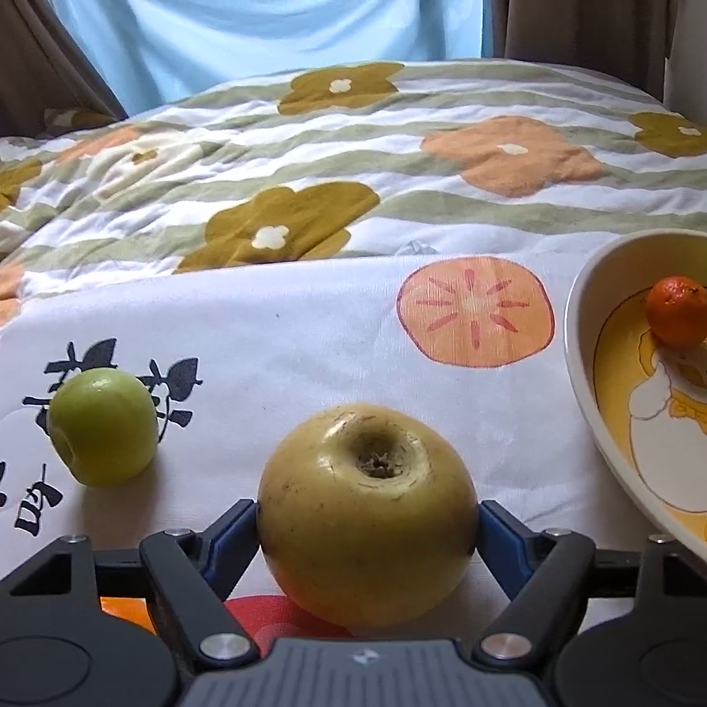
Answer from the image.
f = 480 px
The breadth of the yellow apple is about 2 inches.
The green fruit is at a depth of 7 inches.
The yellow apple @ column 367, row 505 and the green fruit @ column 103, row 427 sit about 5 inches from each other.
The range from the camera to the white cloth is 9 inches.
